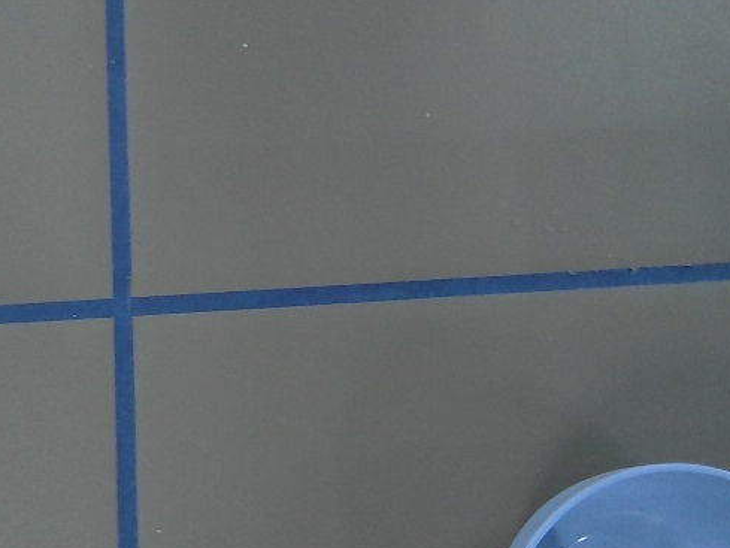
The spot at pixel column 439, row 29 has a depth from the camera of thirty-five centimetres.
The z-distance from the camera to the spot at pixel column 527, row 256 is thirty-three centimetres.
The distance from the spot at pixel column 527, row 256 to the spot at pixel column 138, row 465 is twenty centimetres.
